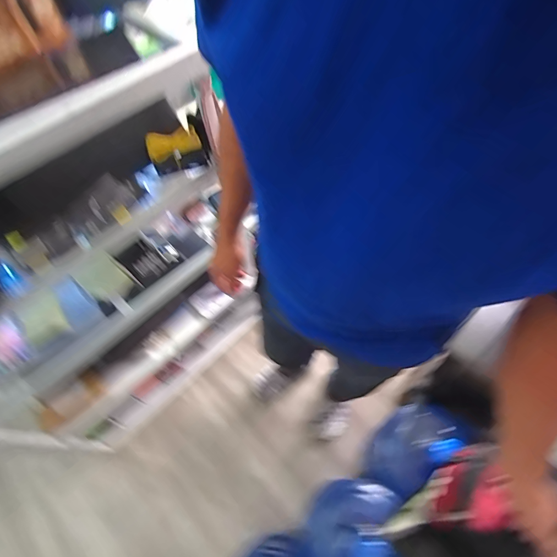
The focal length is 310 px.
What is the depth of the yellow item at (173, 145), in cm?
70.5
